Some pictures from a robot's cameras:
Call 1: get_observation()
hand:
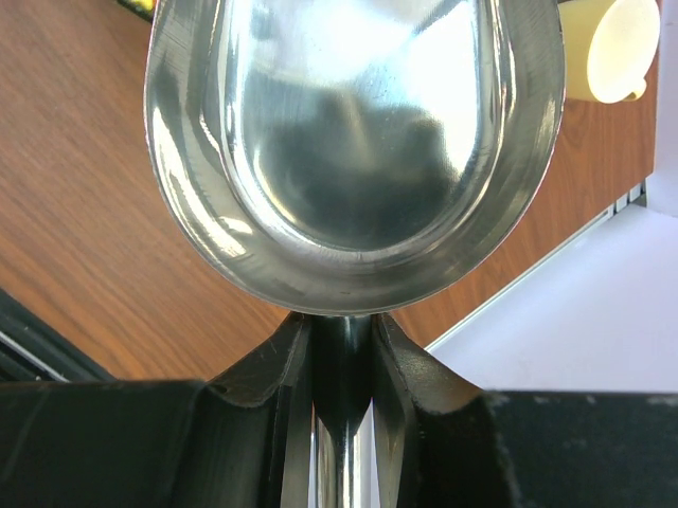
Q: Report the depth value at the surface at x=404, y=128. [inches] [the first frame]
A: 4.4 inches
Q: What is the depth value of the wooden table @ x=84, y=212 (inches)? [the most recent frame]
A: 12.0 inches
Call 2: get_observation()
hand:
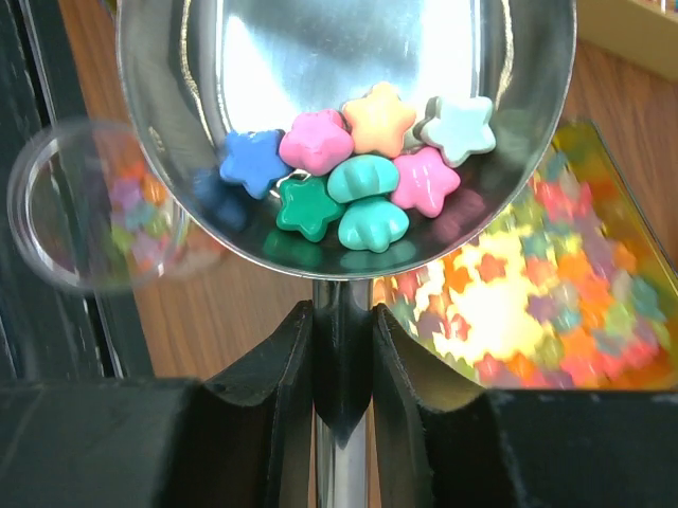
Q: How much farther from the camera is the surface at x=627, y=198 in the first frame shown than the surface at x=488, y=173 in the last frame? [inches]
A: 20.9 inches
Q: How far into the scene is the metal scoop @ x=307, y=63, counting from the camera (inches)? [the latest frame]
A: 5.1 inches
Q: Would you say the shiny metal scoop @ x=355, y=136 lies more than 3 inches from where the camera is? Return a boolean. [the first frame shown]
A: True
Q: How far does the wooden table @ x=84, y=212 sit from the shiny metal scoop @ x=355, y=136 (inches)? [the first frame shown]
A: 10.8 inches
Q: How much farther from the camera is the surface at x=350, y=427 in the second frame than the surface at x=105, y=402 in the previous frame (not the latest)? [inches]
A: 3.3 inches
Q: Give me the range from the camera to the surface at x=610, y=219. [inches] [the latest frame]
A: 10.5 inches
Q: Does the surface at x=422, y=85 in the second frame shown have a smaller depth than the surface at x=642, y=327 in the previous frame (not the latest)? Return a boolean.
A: True
